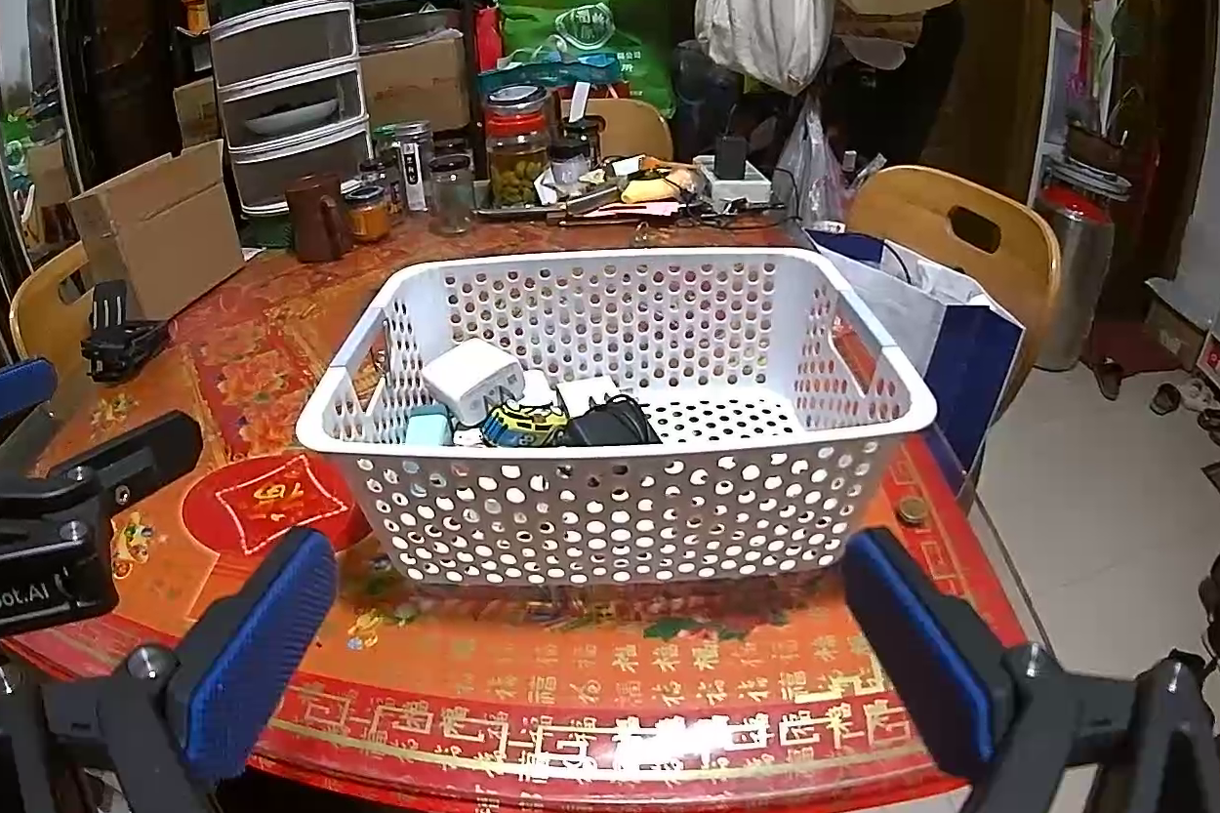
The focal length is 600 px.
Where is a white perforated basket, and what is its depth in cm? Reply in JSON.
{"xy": [761, 475], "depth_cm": 26.2}
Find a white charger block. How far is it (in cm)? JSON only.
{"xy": [468, 378], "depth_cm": 40.5}
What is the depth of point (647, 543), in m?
0.292
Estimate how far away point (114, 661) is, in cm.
26.7
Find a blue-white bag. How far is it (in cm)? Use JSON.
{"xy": [940, 316], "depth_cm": 63.1}
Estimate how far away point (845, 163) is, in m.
1.001
